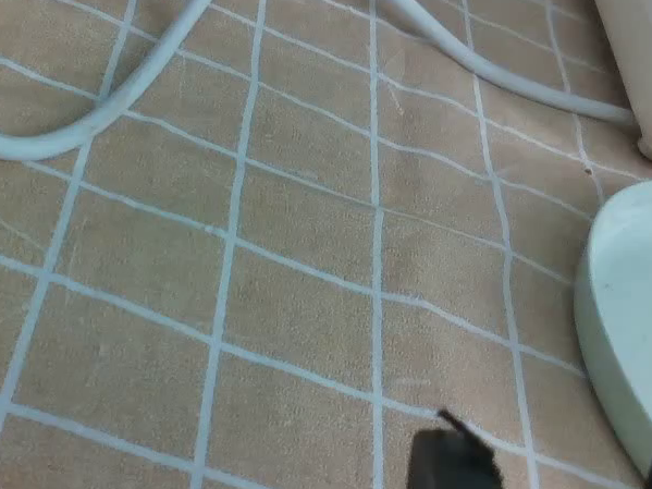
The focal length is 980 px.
the tablecloth at pixel (93,359) or pixel (401,363) farther away = pixel (401,363)
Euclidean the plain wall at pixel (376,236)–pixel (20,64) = can't see any plain wall
